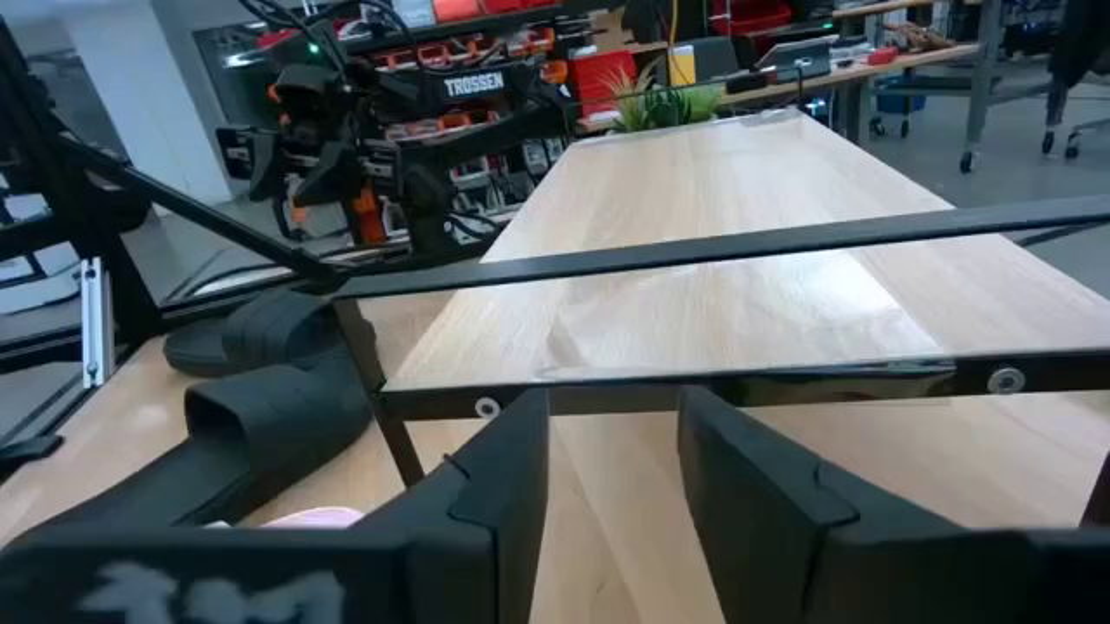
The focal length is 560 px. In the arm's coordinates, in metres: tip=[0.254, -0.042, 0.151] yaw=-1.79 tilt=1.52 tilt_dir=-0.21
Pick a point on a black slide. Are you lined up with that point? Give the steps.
Black slide: at (274, 416)
Going straight down, the gripper lands: below the picture
Gap right in the picture: about -0.216 m
Gap up in the picture: about 0.212 m
Picture right, in the arm's axes = (cos(yaw), sin(yaw)) = (cos(-1.79), sin(-1.79)) = (-0.217, -0.976)
Picture up, in the arm's axes = (-sin(yaw), cos(yaw)) = (0.976, -0.217)
Move = gap right * picture right + gap up * picture up = -0.216 * (-0.217, -0.976) + 0.212 * (0.976, -0.217) = (0.254, 0.165) m
New position = tip + move = (0.254, -0.042) + (0.254, 0.165) = (0.508, 0.123) m
Distance to move = sqrt(0.254^2 + 0.165^2) = 0.303 m
Lined up (within 0.02 m)? 0.303 >= 0.02, so no
